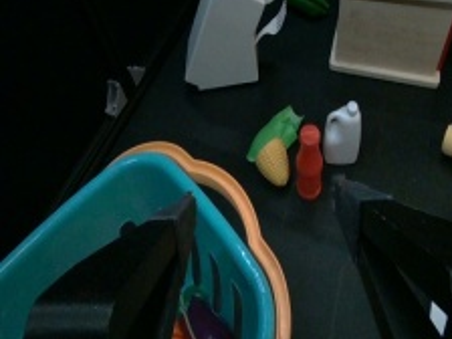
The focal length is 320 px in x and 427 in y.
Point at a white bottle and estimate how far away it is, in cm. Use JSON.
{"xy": [342, 142], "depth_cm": 32.1}
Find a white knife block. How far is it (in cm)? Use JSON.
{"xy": [220, 43], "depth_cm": 37.7}
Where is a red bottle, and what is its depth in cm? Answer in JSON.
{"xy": [309, 158], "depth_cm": 29.0}
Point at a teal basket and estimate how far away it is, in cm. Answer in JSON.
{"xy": [134, 188], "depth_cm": 23.1}
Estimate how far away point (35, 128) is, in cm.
29.6
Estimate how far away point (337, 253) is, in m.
0.295
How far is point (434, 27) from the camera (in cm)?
35.2
